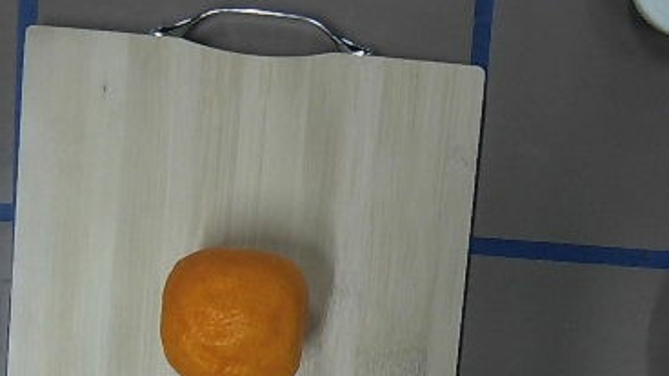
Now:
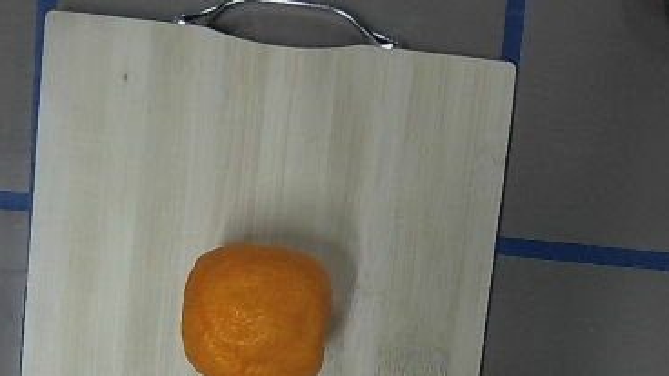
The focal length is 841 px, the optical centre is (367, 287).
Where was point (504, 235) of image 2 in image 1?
[477, 235]
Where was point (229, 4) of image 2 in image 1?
[204, 16]
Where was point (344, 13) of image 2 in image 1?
[316, 22]
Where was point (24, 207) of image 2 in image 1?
[7, 218]
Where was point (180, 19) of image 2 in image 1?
[157, 31]
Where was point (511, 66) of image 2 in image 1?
[480, 70]
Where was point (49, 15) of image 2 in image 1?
[29, 30]
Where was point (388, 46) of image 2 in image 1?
[359, 53]
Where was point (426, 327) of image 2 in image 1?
[403, 327]
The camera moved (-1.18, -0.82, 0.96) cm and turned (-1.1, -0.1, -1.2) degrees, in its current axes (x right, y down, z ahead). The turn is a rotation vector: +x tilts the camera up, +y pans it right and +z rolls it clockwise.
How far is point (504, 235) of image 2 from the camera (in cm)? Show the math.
Match in image 1: (477, 235)
Lens distortion: small
With the camera's turn undone = (477, 235) rotated by (1.1, 0.1, 1.2) degrees = (480, 221)
Shift in x = 480 - 504 = -24 px
Pixels from centre = 480 - 367 = 113 px
Depth = (focal length * move right - pixels from centre * move ahead) / shift = (841 * (-1.18) - 113 * 0.96) / (-24) = (-992.38 - 108.48) / (-24) = -1100.86 / (-24) = 45.9 cm
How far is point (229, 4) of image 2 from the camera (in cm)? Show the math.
Match in image 1: (204, 16)
Lens distortion: small
With the camera's turn undone = (204, 16) rotated by (1.1, 0.1, 1.2) degrees = (210, -5)
Shift in x = 210 - 229 = -19 px
Pixels from centre = 210 - 367 = -157 px
Depth = (focal length * move right - pixels from centre * move ahead) / shift = (841 * (-1.18) - (-157) * 0.96) / (-19) = (-992.38 - (-150.72)) / (-19) = -841.66 / (-19) = 44.3 cm
